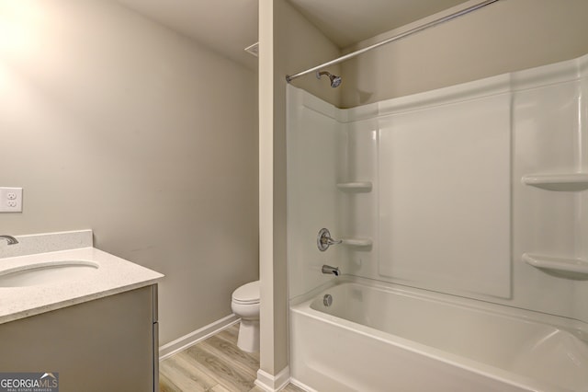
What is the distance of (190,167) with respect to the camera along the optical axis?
7.07 ft

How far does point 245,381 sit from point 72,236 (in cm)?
136

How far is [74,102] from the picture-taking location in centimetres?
159

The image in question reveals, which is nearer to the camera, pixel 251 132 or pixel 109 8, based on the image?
pixel 109 8

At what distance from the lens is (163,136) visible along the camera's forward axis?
1.99m

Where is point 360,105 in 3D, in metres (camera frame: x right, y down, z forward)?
(0.54, -0.74, 2.19)

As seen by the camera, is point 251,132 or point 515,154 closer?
point 515,154

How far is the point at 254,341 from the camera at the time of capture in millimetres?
2012

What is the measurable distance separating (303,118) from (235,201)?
1.10 m

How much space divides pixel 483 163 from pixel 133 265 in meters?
1.99

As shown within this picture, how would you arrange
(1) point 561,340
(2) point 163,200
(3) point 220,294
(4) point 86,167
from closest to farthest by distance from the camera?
(1) point 561,340 < (4) point 86,167 < (2) point 163,200 < (3) point 220,294

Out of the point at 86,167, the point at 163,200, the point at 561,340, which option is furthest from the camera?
the point at 163,200

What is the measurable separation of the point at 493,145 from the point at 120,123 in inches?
92.8

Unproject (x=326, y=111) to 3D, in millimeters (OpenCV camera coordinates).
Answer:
(248, -638, 2033)

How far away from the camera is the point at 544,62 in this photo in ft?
5.01

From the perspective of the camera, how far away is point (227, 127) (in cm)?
242

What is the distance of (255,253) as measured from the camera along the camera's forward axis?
273cm

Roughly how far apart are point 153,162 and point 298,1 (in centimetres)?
146

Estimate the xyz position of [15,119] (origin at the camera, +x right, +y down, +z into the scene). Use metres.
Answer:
(-1.45, -0.40, 1.40)

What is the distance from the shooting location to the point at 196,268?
2.19 m

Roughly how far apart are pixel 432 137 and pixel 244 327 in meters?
1.93

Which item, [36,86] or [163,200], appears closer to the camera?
[36,86]

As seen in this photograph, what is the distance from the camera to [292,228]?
171cm
